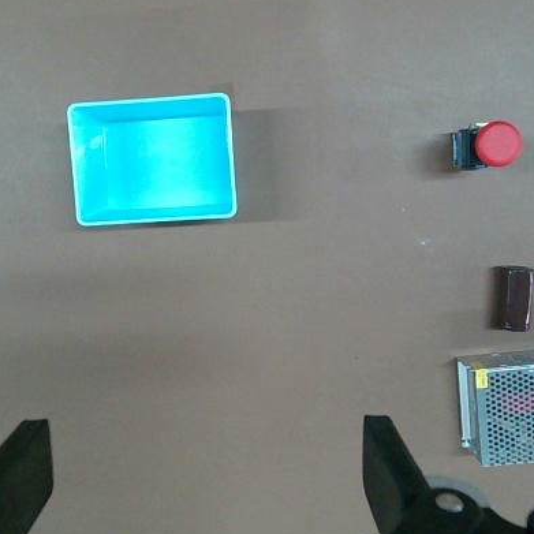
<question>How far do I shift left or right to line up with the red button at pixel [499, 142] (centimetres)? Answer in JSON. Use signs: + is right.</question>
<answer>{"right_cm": 22.7}</answer>
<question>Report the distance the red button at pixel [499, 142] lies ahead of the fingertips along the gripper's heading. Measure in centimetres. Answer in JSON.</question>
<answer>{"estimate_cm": 29.5}</answer>
